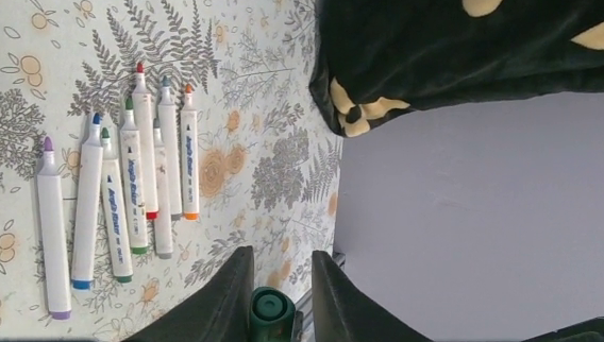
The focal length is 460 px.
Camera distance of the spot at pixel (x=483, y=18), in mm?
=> approx. 503 millimeters
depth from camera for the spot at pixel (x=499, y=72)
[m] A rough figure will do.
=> approx. 0.56 meters
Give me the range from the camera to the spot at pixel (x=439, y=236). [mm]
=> approx. 783 millimeters
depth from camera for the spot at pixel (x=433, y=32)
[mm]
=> approx. 525 millimeters
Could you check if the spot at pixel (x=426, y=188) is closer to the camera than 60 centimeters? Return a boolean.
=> false
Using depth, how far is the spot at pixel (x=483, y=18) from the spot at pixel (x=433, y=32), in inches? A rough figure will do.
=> approx. 2 inches
